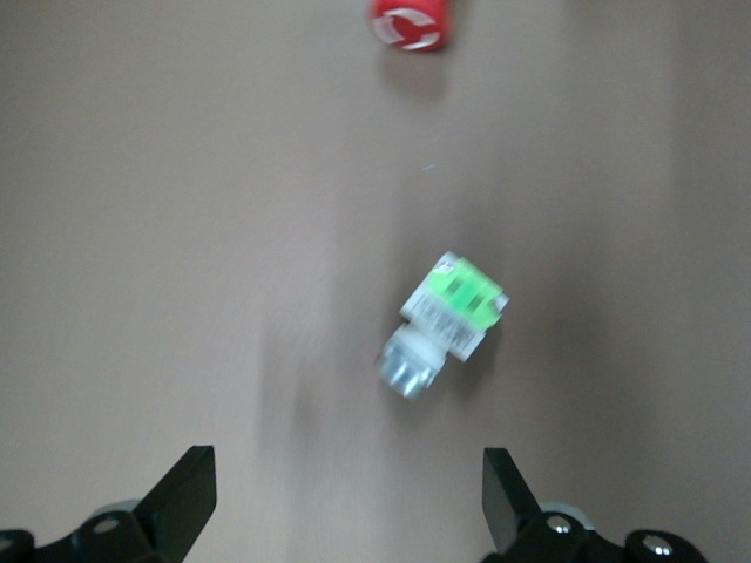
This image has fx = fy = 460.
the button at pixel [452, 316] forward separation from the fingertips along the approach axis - 0.041 m
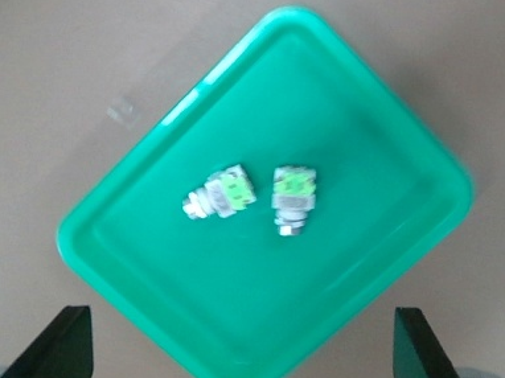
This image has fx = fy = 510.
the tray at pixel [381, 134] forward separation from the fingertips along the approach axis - 0.326 m
